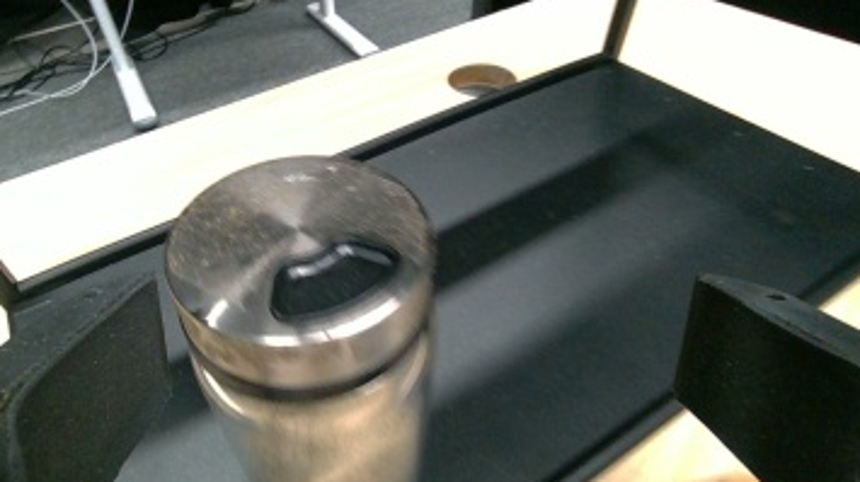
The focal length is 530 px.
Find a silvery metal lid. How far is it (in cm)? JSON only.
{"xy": [299, 245], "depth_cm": 10.4}
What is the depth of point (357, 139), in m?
0.34
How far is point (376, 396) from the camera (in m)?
0.11
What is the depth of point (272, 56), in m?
1.82
